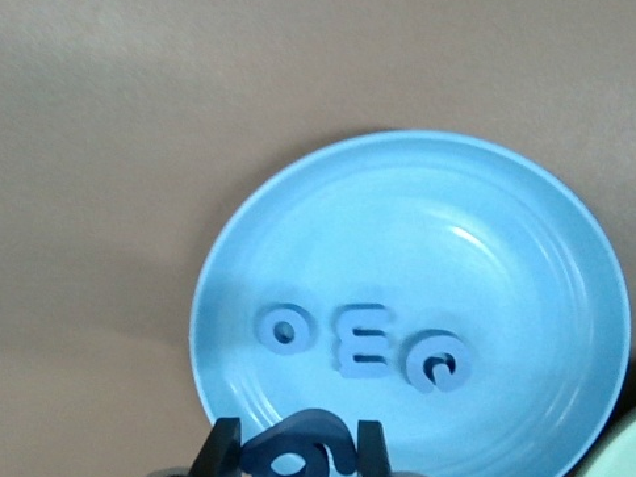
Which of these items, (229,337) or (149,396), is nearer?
(229,337)

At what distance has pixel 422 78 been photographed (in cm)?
22.7

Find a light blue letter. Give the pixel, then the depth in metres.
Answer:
(295, 464), 0.143 metres

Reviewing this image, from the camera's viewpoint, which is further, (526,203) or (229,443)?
(526,203)

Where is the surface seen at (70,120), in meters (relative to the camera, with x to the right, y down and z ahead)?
(-0.115, -0.055, 0.241)

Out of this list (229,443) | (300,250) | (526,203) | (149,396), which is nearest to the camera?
(229,443)

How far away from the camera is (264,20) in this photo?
227mm

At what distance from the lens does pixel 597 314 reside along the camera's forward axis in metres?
0.220

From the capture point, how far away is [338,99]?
0.758 ft

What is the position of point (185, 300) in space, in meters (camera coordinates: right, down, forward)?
(-0.066, 0.031, 0.255)

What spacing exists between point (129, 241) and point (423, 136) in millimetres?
148

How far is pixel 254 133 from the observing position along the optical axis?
236 mm

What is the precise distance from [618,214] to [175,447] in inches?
9.99

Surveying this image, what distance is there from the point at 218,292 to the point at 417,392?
109 mm

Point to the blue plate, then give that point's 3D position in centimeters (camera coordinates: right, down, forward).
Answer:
(471, 251), at (7.1, 0.6, 23.4)

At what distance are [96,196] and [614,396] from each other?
0.841ft

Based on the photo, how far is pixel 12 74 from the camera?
23.8 cm

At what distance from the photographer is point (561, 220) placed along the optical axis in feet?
0.699

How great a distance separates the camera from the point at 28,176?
0.812 ft
